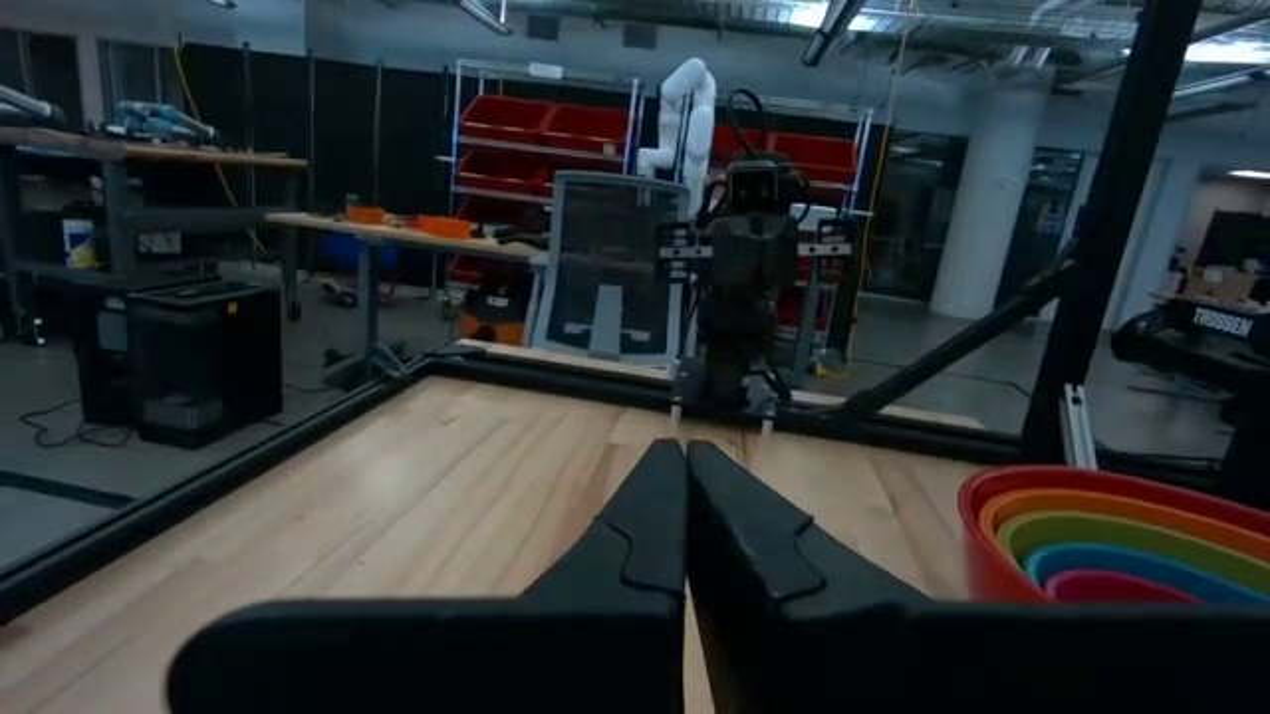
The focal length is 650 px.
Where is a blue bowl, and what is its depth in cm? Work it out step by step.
Position in the image: (1074, 556)
Endpoints: (1027, 560), (1230, 581)
Size in the image = √((1230 − 1027)² + (581 − 560)²) = 204 px
True size ≈ 11.6 cm
Depth = focal length × true size ÷ size in the image = 650 × 11.6 ÷ 204 = 37.0 cm
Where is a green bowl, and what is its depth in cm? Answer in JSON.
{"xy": [1042, 528], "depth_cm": 40.9}
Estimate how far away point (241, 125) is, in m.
4.442
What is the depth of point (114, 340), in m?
2.420
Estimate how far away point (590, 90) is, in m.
4.387
